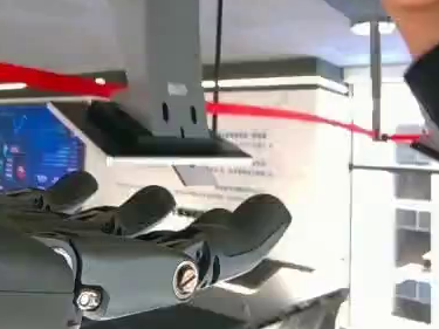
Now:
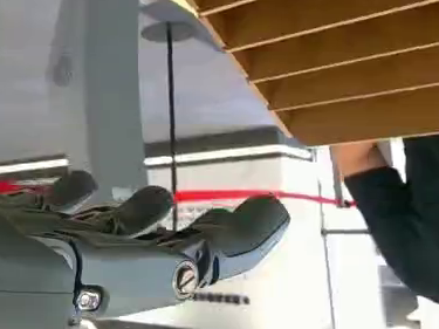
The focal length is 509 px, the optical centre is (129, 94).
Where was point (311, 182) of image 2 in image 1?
[345, 116]
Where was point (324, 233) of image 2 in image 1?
[352, 168]
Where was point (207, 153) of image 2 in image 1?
[248, 81]
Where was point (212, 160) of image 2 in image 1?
[251, 88]
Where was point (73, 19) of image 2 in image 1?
out of view
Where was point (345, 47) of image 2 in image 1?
out of view
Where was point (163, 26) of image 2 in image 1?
out of view
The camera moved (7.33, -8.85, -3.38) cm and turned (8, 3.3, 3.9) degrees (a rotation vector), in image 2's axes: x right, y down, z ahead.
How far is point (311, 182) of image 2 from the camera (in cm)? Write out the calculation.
In image 1: (345, 116)
Lens distortion: small
With the camera's turn undone = (345, 116) rotated by (-8, -3.3, -3.9) degrees = (317, 173)
Parallax in y = 173 - 182 = -9 px, too small to triangulate
Estimated depth ≈ 552.5 cm
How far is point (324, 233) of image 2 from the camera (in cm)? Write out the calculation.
In image 1: (352, 168)
Lens distortion: small
With the camera's turn undone = (352, 168) rotated by (-8, -3.3, -3.9) degrees = (330, 225)
Parallax in y = 225 - 233 = -8 px, too small to triangulate
Estimated depth ≈ 536.4 cm
